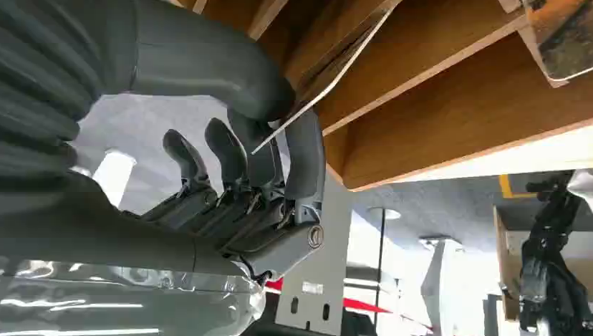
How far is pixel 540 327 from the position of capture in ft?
4.137

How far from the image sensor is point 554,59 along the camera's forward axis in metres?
0.075

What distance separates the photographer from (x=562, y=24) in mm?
74

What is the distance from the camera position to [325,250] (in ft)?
3.594

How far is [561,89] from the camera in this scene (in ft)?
0.313

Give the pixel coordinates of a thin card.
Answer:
(348, 60)

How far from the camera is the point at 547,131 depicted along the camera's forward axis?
0.308 ft

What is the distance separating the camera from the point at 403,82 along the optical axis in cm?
11.4
